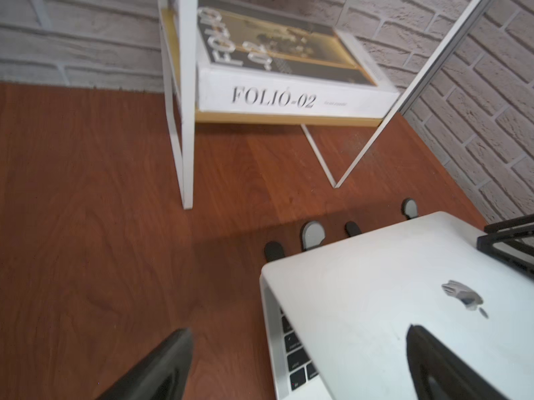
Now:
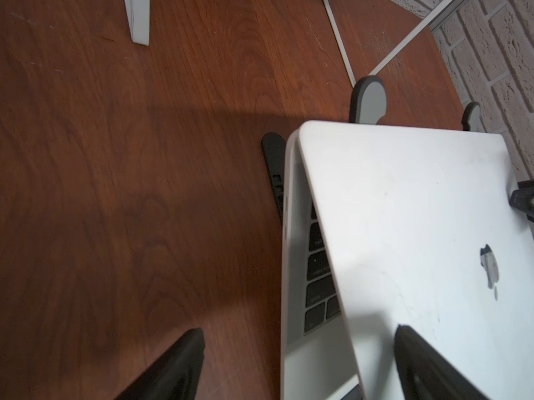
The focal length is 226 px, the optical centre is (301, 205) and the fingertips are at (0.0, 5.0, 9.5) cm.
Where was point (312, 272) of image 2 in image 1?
[288, 346]
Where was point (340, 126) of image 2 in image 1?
[291, 258]
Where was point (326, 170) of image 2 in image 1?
[284, 286]
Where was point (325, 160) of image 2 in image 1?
[283, 281]
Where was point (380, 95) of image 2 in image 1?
[317, 230]
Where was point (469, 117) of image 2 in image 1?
[405, 209]
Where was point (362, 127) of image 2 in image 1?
[308, 252]
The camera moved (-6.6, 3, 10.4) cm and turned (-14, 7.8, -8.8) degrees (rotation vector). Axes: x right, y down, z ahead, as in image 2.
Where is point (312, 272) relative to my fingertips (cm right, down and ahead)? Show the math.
Match in image 1: (288, 346)
Lens distortion: small
Corrected for the turn = (288, 346) rotated by (14, -7.8, 8.8) degrees = (244, 275)
Shift in x = 244 - 312 = -68 px
Pixels from centre = 244 - 301 = -57 px
Depth = (focal length * move right - pixels from centre * move ahead) / shift = (226 * (-6.6) - (-57) * 10.4) / (-68) = (-1491.6 - (-592.8)) / (-68) = -898.8 / (-68) = 13.2 cm
Right of the camera ~ 0.6 cm
Down from the camera ~ 3.7 cm
From the fingertips = (right, down, depth) - fingertips = (0.6, 3.7, 13.2) - (0.0, 5.0, 9.5) = (0.6, -1.3, 3.7) cm
Is that point where the fingertips would close? no
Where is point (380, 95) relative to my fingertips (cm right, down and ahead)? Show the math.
Match in image 1: (317, 230)
Lens distortion: small
Corrected for the turn = (317, 230) rotated by (14, -7.8, 8.8) degrees = (286, 174)
Shift in x = 286 - 380 = -94 px
Pixels from centre = 286 - 301 = -15 px
Depth = (focal length * move right - pixels from centre * move ahead) / shift = (226 * (-6.6) - (-15) * 10.4) / (-94) = (-1491.6 - (-156)) / (-94) = -1335.6 / (-94) = 14.2 cm
Right of the camera ~ 4.9 cm
Down from the camera ~ -6.5 cm
From the fingertips = (right, down, depth) - fingertips = (4.9, -6.5, 14.2) - (0.0, 5.0, 9.5) = (4.9, -11.5, 4.7) cm
Is that point where the fingertips would close? no
